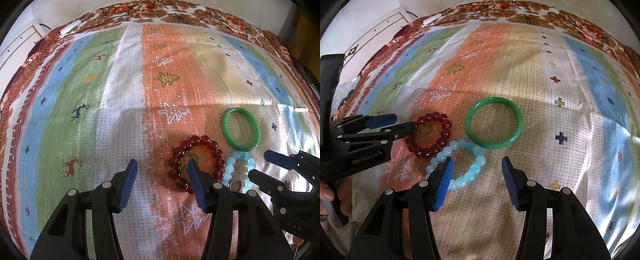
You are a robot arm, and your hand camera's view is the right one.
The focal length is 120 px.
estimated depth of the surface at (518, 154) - 130 mm.
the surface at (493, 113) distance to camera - 160 mm.
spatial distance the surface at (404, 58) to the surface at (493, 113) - 393 mm.
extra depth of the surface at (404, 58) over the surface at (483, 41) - 50 mm.
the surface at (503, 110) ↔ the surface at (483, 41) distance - 240 mm.
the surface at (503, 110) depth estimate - 159 mm.
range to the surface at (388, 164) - 147 mm.
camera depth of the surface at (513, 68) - 193 mm.
